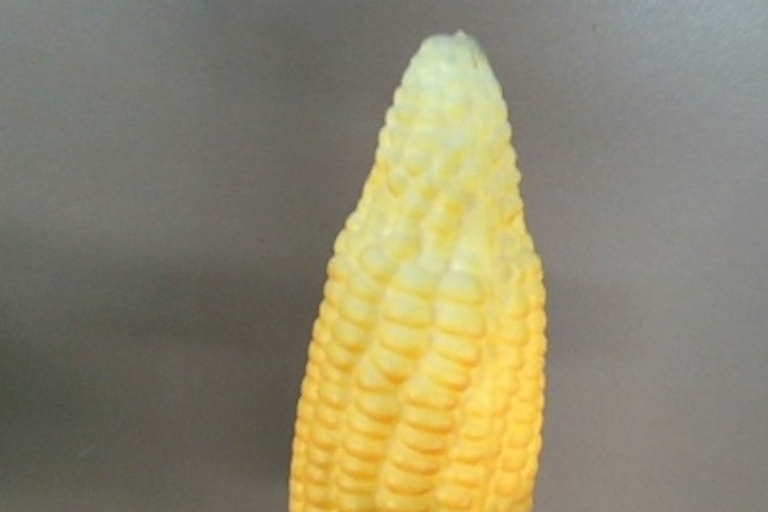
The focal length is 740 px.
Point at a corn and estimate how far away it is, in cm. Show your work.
Location: (417, 442)
Endpoints: (301, 398), (539, 418)
Apparent span = sqrt((539 - 301)^2 + (418 - 398)^2) = 239 px
True span: about 4.0 cm
Depth = focal length * true span / apparent span = 740 * 4.0 / 239 = 12.4 cm
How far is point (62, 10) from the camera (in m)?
0.251
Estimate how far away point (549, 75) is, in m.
0.240
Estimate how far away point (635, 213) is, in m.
0.257
